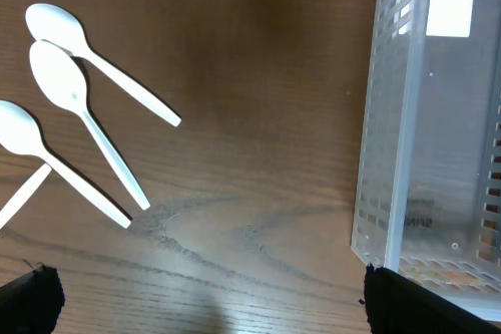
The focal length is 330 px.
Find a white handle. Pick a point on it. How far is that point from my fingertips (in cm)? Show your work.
Where the fingertips would meet: pixel (205, 285), depth: about 9.5 cm
White handle: pixel (78, 183), depth: about 29.1 cm
Forward = object depth - fingertip depth = 29.1 - 9.5 = 19.6 cm
Right of the fingertips: about -11.6 cm
Down from the fingertips: about -2.2 cm
Total distance = sqrt(forward^2 + right^2 + down^2) = sqrt(19.6^2 + (-11.6)^2 + (-2.2)^2) = 22.9 cm
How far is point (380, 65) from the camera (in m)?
0.258
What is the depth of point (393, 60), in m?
0.230
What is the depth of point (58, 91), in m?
0.284
